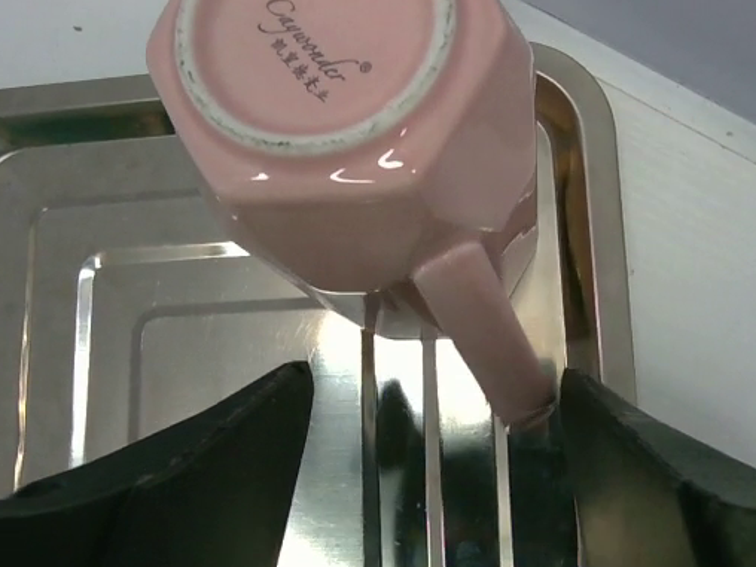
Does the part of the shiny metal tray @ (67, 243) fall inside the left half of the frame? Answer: yes
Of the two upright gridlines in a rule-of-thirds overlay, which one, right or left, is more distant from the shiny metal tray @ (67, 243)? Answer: right
